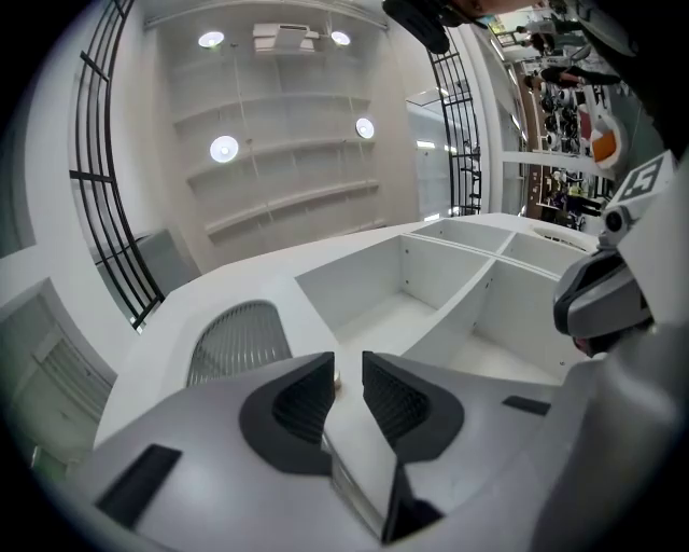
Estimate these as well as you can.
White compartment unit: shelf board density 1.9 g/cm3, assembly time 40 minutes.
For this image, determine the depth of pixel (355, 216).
Its depth is about 4.62 m.
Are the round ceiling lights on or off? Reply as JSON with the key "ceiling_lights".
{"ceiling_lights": "on"}
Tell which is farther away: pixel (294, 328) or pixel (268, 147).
Pixel (268, 147).
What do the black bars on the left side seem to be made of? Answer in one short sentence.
They seem to be made of black-painted metal.
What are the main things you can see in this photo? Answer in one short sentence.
A grey gripper with black fingertips, a white unit with open compartments, black metal bars, ceiling lights and a busy room in the background.
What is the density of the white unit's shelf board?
1.9 g/cm3
